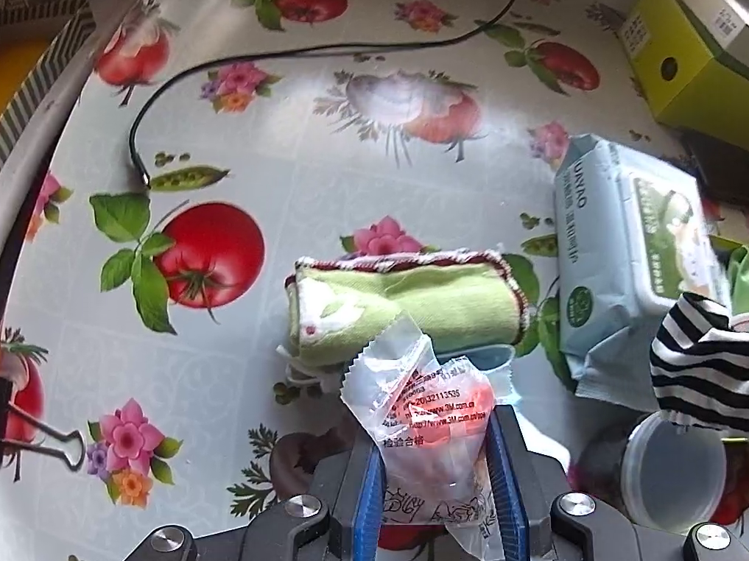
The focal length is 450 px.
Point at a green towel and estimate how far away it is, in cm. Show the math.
Location: (467, 300)
Opposite edges: (289, 314), (527, 302)
Size in the image = sqrt((527 - 289)**2 + (314 - 302)**2) = 238 px
True size ~ 11.7 cm
Depth = focal length * true size / size in the image = 450 * 11.7 / 238 = 22.1 cm
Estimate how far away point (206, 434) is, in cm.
20.7
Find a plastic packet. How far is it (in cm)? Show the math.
Location: (426, 413)
Opposite edges: (355, 417), (486, 424)
Size in the image = sqrt((486 - 355)**2 + (424 - 417)**2) = 131 px
True size ~ 3.3 cm
Depth = focal length * true size / size in the image = 450 * 3.3 / 131 = 11.3 cm
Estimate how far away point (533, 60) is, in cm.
36.4
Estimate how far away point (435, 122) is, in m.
0.306
